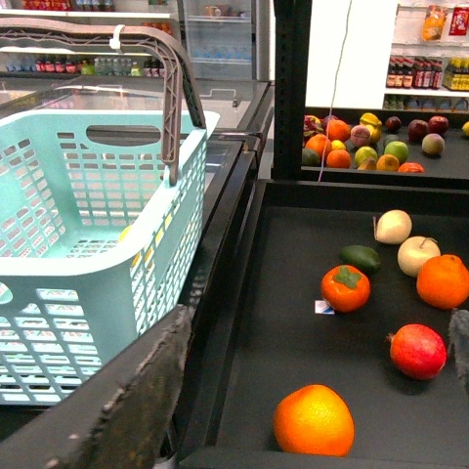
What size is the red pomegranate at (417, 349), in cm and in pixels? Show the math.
Actual size ≈ 7.8 cm
Opposite edges: (398, 369), (436, 331)
Size in pixels = sqrt((436 - 398)^2 + (369 - 331)^2) = 54 px
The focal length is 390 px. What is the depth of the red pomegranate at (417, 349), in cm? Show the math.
Distance from the camera = focal length * actual size / size in pixels = 390 * 7.8 / 54 = 56.3 cm
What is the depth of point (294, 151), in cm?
101.4
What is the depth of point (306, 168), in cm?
111.2
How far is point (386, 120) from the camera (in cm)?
174.5
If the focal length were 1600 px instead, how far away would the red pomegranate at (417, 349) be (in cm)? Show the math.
Distance from the camera = focal length * actual size / size in pixels = 1600 * 7.8 / 54 = 231.1 cm
